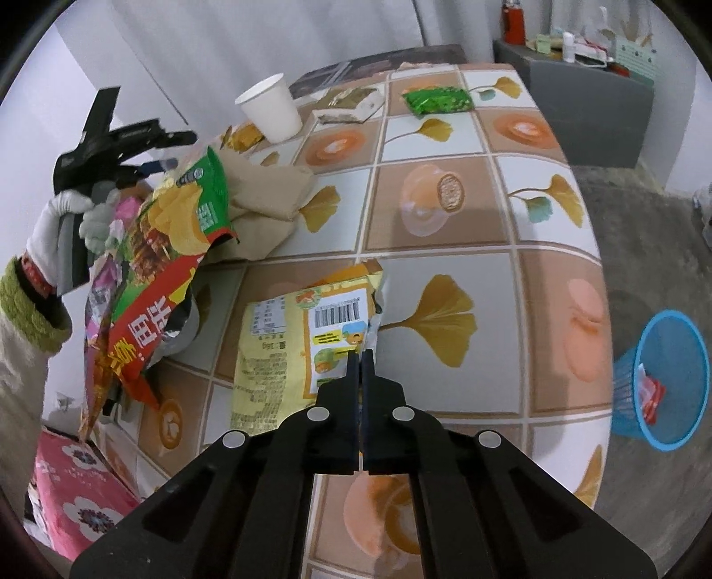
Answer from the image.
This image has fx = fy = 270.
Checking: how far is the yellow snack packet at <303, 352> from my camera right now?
14.9 cm.
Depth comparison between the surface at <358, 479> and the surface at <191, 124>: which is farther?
The surface at <191, 124>.
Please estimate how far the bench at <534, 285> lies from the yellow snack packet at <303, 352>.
13.5 cm.
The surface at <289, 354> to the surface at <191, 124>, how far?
158.7 cm.
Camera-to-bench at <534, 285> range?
13.2 cm.
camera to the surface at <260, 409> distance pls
14.3 cm.
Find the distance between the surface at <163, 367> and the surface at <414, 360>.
21.4 cm.
